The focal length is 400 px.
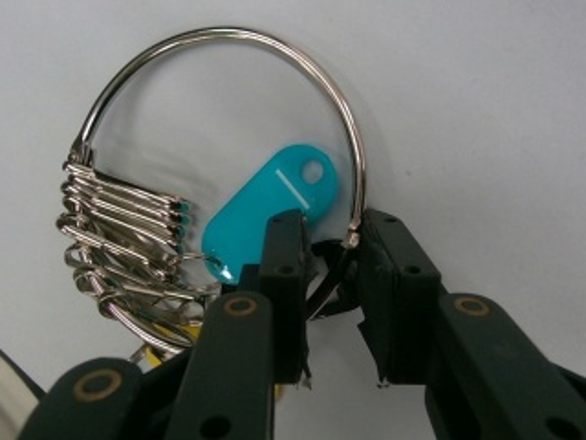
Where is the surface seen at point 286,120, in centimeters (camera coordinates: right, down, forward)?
(-0.2, -2.8, 11.2)

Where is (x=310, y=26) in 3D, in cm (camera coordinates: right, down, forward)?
(0.5, -5.1, 10.5)

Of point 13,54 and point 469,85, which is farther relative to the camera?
point 13,54

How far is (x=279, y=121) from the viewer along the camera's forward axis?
112 mm

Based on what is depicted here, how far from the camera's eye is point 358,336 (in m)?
0.120

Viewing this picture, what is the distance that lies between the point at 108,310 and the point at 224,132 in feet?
0.205

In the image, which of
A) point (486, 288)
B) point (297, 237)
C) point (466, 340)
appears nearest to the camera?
point (466, 340)

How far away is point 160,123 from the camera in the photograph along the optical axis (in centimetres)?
12.2

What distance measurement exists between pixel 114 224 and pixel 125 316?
27 millimetres

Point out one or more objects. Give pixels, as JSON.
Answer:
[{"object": "teal tag", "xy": [268, 211]}, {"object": "large metal key ring", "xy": [275, 41]}]

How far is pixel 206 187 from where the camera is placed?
0.123 metres

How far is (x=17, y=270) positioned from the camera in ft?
0.492

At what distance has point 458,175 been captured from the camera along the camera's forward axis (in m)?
0.103

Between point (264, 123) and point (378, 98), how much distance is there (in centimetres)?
3.2

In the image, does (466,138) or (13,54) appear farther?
(13,54)

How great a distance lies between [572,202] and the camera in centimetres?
9.8

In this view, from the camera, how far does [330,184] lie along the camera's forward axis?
107 mm

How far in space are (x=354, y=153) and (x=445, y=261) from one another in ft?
0.128
